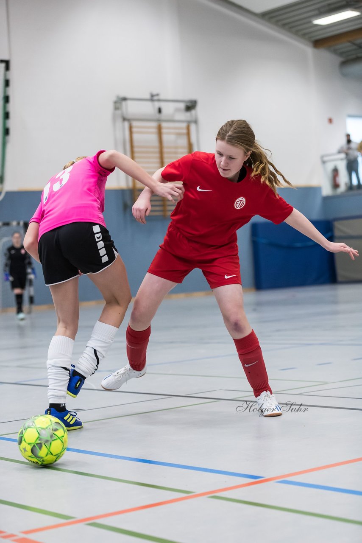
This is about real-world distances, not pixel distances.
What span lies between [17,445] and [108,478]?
76cm

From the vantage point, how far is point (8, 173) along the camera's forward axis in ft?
54.2

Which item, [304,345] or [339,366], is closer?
[339,366]

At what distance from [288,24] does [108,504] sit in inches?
822

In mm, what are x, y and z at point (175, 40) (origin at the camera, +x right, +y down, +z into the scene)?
(-153, -6159, 18984)

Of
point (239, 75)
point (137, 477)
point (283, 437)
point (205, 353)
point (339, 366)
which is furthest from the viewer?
point (239, 75)

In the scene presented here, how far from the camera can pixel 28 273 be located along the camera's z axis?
15094 millimetres

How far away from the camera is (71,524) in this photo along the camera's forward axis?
1.92m

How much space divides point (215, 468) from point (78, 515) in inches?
23.0

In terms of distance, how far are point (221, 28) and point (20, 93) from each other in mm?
6493

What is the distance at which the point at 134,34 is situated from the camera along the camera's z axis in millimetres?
18297

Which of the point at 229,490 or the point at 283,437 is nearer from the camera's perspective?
the point at 229,490

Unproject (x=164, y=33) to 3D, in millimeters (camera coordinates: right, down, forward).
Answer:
(-432, -6304, 18844)

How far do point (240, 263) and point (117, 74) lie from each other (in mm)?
6347

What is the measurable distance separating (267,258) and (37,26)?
355 inches

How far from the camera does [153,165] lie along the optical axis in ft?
60.6

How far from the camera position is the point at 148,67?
18516 mm

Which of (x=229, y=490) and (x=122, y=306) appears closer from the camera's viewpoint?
(x=229, y=490)

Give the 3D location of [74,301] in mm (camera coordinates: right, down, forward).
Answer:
(-494, 139, 3299)

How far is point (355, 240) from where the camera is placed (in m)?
20.9

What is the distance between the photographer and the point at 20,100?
16.7 m

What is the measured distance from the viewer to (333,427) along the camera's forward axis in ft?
9.68

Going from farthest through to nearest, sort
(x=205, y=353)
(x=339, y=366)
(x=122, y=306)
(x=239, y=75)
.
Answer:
(x=239, y=75)
(x=205, y=353)
(x=339, y=366)
(x=122, y=306)
